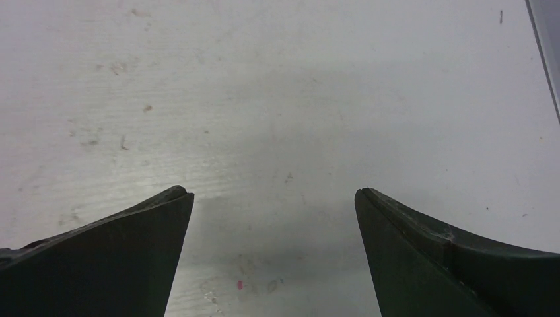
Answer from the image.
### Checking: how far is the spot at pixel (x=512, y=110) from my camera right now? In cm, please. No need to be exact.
22

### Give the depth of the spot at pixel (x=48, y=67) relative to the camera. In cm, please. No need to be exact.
19

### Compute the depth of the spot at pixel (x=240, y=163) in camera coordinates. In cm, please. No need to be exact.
19

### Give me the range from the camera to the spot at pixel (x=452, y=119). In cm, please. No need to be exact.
22

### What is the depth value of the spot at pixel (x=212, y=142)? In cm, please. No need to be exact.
19

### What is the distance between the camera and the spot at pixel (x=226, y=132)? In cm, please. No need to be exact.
20

